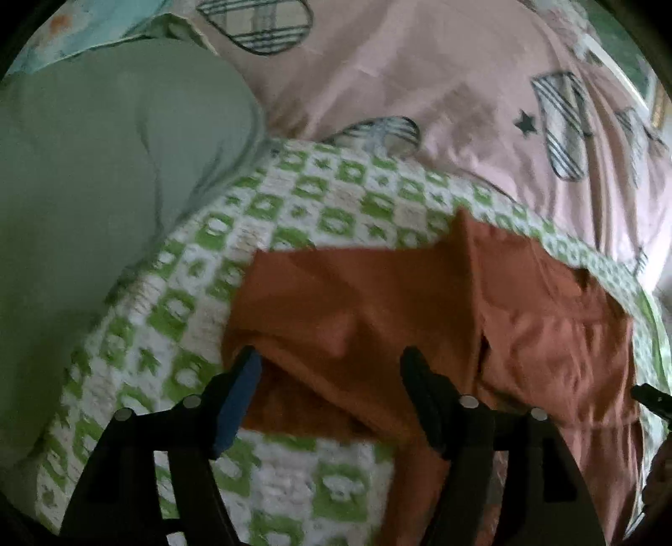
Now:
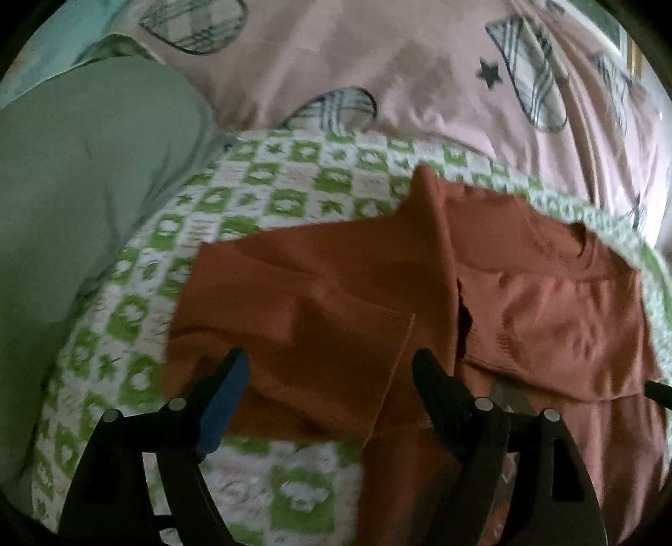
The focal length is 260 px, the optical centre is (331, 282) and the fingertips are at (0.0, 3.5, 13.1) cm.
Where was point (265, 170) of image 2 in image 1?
[314, 185]
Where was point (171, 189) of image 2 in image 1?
[219, 187]
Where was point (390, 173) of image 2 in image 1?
[426, 205]
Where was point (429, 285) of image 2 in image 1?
[459, 317]
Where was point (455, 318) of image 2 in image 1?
[476, 346]
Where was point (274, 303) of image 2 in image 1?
[326, 317]
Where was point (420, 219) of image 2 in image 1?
[457, 258]
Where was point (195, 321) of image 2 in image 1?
[248, 325]
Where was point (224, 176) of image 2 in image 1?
[273, 183]
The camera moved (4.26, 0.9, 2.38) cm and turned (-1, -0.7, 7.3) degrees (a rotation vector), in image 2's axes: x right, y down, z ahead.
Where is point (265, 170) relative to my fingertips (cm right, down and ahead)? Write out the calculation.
Match in image 1: (314, 185)
Lens distortion: too large to triangulate
Estimated depth ≈ 26.7 cm
Right of the camera ≈ -7.4 cm
Down from the camera ≈ -12.6 cm
Offset = (right, down, depth) - fingertips = (-7.4, -12.6, 26.7) - (0.0, 3.5, 13.1) = (-7.4, -16.1, 13.6) cm
Between the fingers? no
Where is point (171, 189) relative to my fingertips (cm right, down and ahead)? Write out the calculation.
Match in image 1: (219, 187)
Lens distortion: too large to triangulate
Estimated depth ≈ 24.3 cm
Right of the camera ≈ -18.2 cm
Down from the camera ≈ -10.6 cm
Offset = (right, down, depth) - fingertips = (-18.2, -10.6, 24.3) - (0.0, 3.5, 13.1) = (-18.2, -14.1, 11.2) cm
Between the fingers? no
